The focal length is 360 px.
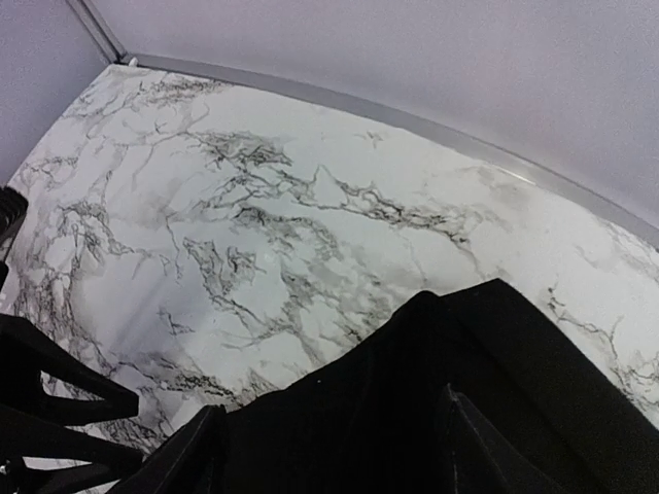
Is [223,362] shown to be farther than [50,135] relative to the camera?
No

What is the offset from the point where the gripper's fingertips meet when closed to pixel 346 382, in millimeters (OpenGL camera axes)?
(13, -24, -92)

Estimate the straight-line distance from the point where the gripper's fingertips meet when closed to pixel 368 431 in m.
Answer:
0.09

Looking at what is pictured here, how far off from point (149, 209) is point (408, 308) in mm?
225

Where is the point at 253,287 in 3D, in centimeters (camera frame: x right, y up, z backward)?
(-4.4, -2.8, -22.8)

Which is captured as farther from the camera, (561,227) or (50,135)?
(50,135)

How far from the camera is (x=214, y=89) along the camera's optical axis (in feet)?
1.12

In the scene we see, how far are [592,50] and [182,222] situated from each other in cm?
30.5

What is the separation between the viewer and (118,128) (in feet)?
1.17

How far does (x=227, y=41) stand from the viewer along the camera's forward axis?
1.077 ft

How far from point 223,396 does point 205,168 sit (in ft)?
0.61

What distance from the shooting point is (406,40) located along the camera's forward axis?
21.7 cm

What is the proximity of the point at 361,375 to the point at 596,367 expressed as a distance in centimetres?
13.3

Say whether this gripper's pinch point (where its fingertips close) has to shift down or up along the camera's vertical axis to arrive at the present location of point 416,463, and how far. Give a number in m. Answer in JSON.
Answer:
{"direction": "down", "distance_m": 0.059}

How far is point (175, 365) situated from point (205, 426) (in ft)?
0.50

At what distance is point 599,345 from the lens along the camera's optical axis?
16.2 cm

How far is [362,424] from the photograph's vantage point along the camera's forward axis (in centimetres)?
17.0

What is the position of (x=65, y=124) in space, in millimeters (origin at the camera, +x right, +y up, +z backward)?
(-377, 177, -408)

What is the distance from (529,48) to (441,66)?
68 mm

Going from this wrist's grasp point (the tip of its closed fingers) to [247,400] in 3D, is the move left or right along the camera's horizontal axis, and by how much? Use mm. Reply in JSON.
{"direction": "left", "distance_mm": 45}

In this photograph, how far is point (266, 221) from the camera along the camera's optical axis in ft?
0.82

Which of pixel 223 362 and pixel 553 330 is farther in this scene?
pixel 223 362

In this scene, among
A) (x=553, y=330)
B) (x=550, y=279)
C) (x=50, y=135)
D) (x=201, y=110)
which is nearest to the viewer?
(x=553, y=330)

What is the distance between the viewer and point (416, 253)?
215 millimetres

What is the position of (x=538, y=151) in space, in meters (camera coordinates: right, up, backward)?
(0.161, 0.069, -0.223)

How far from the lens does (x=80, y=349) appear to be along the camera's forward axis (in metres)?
0.23

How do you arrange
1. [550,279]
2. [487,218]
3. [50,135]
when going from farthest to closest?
[50,135]
[487,218]
[550,279]
